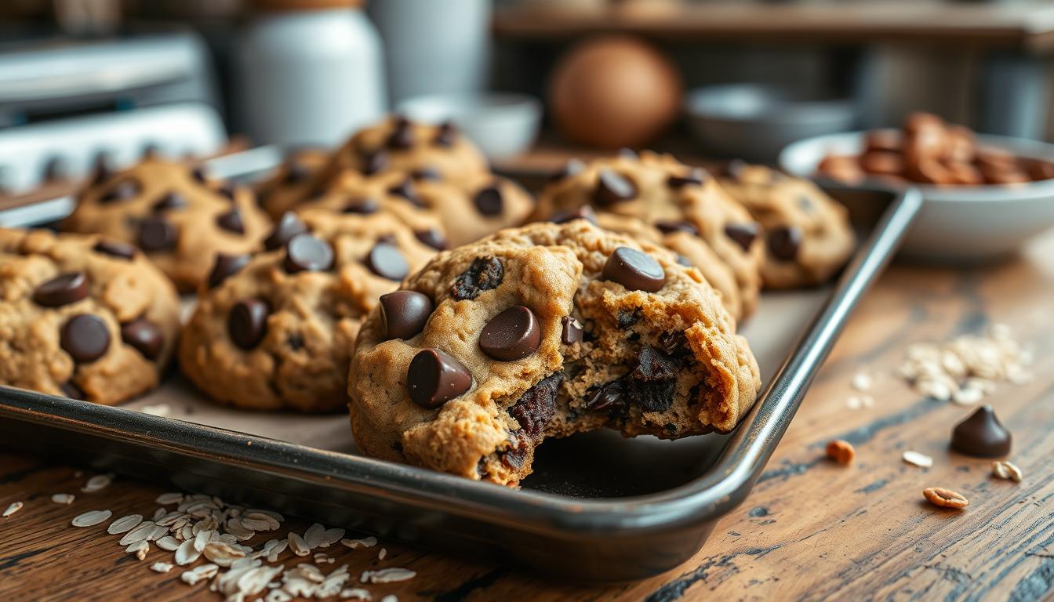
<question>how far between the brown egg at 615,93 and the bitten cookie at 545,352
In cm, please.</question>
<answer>27.3 cm.</answer>
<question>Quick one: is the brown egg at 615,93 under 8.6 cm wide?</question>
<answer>Yes.</answer>
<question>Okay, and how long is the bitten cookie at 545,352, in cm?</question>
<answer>8.0 cm.</answer>
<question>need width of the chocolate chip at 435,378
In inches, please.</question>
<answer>0.4 in.</answer>
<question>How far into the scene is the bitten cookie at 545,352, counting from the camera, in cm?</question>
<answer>27.2 cm.</answer>
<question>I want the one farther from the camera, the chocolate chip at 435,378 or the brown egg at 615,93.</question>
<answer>The brown egg.</answer>
